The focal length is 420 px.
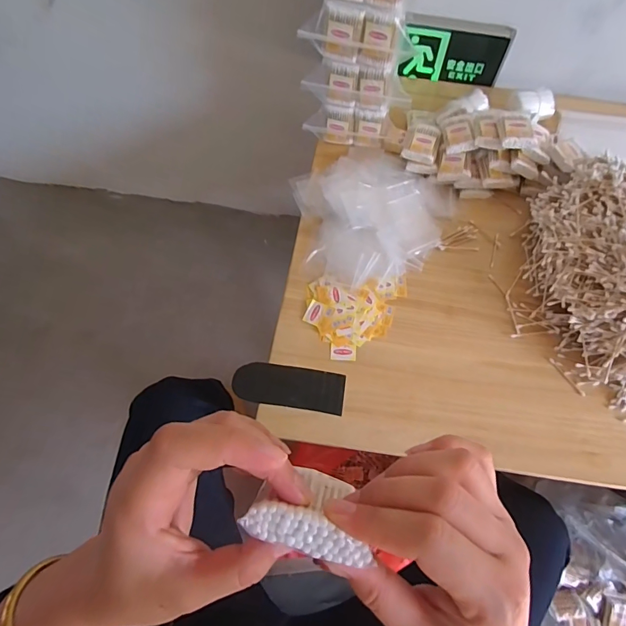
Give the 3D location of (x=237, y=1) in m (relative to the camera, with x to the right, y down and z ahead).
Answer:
(-0.208, -0.885, 1.285)

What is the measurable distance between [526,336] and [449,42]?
1.961 feet

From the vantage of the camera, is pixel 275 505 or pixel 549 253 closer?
pixel 275 505

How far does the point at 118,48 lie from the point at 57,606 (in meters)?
1.48

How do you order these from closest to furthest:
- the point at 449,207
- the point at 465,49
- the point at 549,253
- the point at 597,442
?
the point at 597,442 → the point at 549,253 → the point at 449,207 → the point at 465,49

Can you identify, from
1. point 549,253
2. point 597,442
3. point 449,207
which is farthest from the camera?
point 449,207

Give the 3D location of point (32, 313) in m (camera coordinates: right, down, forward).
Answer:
(-0.814, 0.007, 1.275)

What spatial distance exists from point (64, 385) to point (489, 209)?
48.10 inches

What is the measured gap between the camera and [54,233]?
133.8cm

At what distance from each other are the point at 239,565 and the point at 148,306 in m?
1.27

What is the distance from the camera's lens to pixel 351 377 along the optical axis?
61.9 centimetres

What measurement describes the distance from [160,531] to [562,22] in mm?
1017

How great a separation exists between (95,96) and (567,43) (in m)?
1.26

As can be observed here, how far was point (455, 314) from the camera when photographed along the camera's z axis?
66.2 cm

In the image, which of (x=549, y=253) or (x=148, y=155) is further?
(x=148, y=155)

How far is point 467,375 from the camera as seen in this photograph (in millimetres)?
611

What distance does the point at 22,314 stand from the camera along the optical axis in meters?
1.26

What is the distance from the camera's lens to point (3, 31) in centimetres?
120.7

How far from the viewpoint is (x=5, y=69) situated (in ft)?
4.10

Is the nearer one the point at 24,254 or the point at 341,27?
the point at 341,27

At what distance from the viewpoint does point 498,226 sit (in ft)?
2.38

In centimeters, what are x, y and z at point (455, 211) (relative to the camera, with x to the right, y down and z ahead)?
(25.7, -17.8, 74.5)

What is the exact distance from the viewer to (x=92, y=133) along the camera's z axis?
1.38 meters
